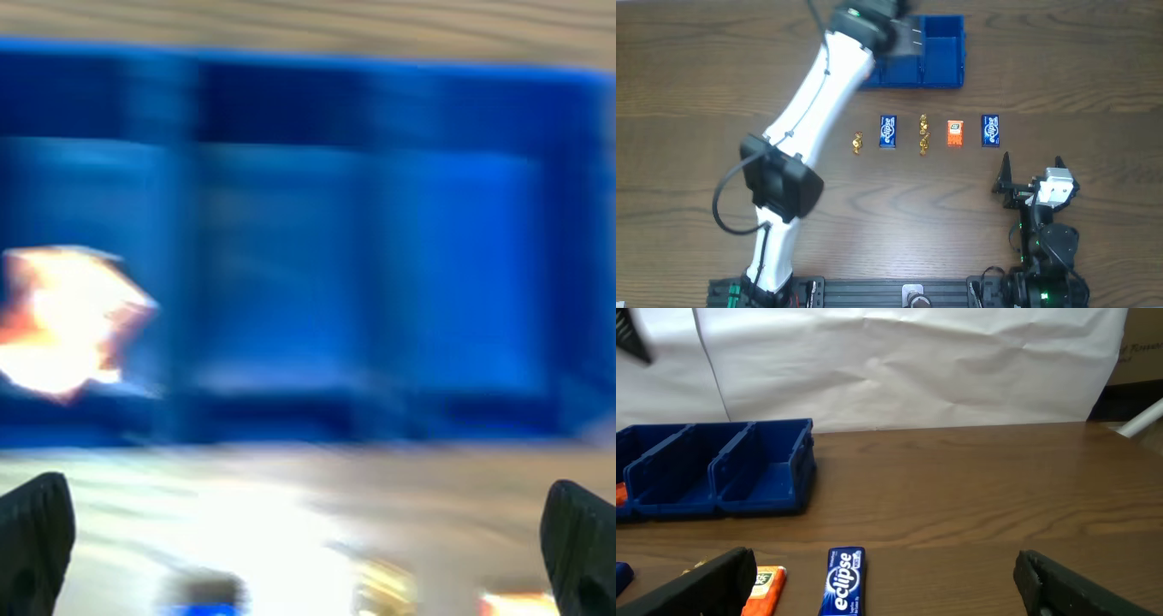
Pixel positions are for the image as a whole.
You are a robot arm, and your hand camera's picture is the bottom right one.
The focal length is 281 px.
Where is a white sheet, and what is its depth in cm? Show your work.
Pixel: (906, 367)
Edges: (716, 370), (1112, 370)
Size in the image = 1112 − 716 = 396 px
Real size ≈ 80.4 cm
Distance = focal length × real size / size in the image = 281 × 80.4 / 396 = 57.1 cm
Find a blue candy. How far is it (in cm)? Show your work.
Pixel: (844, 581)
Edges: (826, 581), (862, 581)
Size in the image = 862 − 826 = 36 px
Real size ≈ 3.4 cm
Distance = focal length × real size / size in the image = 281 × 3.4 / 36 = 26.5 cm
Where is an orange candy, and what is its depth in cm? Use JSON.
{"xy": [767, 581], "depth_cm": 26.9}
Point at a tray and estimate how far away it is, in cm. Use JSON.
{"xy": [718, 471], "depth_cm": 34.8}
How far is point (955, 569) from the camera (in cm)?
30.0
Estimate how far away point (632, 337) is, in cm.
25.3
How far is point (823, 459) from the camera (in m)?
0.520
